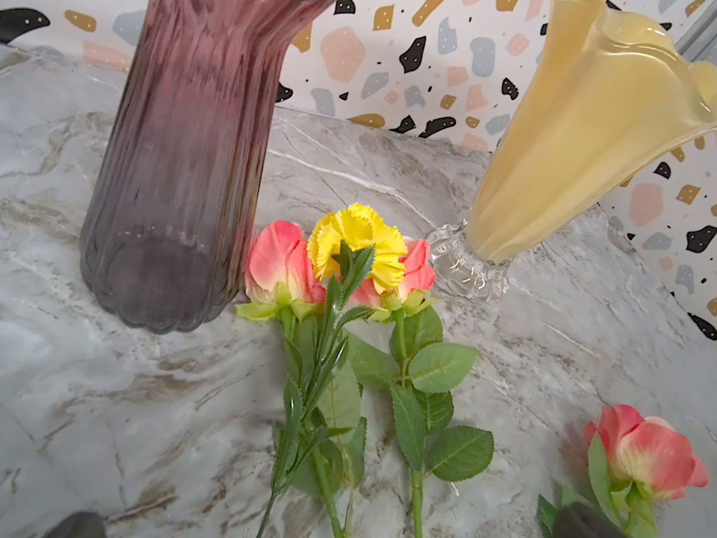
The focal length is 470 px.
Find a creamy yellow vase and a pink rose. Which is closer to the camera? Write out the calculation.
Creamy yellow vase: pixel (615, 101), depth ≈ 30.4 cm
Pink rose: pixel (651, 458), depth ≈ 34.5 cm
Compare the depths: 30.4 < 34.5
Closer to the camera: creamy yellow vase
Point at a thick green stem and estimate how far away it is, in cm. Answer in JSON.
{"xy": [324, 481], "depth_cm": 26.3}
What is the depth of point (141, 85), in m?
0.218
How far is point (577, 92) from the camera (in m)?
0.316
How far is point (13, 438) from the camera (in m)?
0.229
